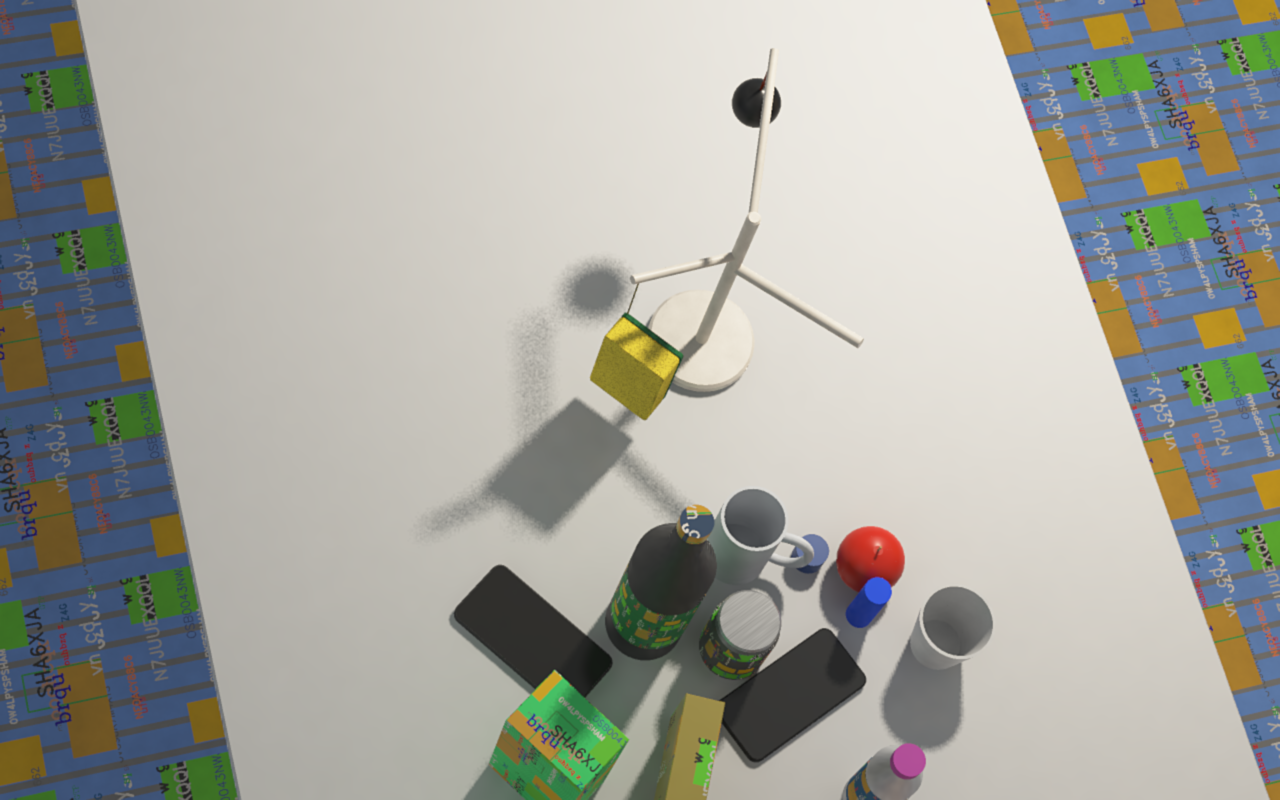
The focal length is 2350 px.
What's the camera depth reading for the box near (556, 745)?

Roughly 2.04 m.

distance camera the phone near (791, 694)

Roughly 2.26 m.

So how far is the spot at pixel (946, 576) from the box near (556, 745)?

Roughly 0.50 m.

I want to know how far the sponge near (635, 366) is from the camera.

Roughly 2.22 m.

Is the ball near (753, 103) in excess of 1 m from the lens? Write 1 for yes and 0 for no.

1

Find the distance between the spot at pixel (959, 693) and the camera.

Roughly 2.30 m.

